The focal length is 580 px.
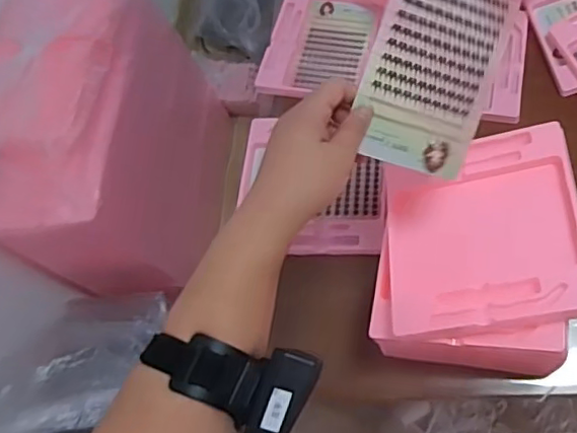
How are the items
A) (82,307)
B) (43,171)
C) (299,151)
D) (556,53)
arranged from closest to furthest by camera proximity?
(299,151) → (556,53) → (43,171) → (82,307)

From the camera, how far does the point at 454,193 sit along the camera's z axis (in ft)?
1.921

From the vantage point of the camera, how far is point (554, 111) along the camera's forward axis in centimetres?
74.7

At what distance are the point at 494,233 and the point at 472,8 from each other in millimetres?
224

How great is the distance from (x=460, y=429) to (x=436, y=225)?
37.46 inches

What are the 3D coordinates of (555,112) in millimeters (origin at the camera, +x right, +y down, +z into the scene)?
(371, -143, 746)

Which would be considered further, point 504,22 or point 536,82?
point 536,82

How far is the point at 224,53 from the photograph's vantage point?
198.7 cm

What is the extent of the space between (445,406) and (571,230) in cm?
97.2

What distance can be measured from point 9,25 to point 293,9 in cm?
62.4

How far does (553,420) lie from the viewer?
1307 mm

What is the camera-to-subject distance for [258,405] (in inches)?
16.13

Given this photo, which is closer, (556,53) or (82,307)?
(556,53)

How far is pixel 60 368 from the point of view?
3.896ft

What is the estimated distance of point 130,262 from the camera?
4.842 feet

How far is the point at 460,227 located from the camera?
0.573 m

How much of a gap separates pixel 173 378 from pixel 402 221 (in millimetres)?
283

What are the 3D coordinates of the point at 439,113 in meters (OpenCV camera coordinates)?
(0.128, -0.087, 0.473)

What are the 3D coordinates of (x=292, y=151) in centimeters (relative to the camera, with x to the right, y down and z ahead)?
(0.6, -4.9, 43.6)

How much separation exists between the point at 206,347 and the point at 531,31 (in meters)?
0.657

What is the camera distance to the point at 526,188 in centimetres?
54.5

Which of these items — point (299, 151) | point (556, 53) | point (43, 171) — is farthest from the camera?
point (43, 171)

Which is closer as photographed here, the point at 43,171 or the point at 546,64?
the point at 546,64
